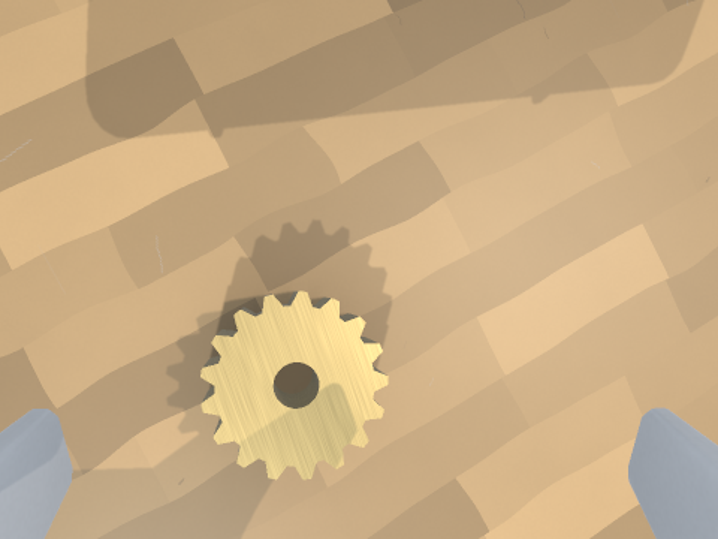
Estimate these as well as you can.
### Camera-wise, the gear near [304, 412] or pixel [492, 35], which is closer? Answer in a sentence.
The closer one is the gear near [304, 412].

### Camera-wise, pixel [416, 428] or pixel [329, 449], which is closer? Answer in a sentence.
The closer one is pixel [329, 449].

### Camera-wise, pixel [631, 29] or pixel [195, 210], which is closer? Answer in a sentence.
The closer one is pixel [195, 210].

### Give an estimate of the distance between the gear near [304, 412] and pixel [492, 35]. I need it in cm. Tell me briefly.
Close to 12 cm.

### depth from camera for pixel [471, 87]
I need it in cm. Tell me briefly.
Somewhere near 17 cm.

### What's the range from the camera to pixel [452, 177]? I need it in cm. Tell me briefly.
Roughly 16 cm.

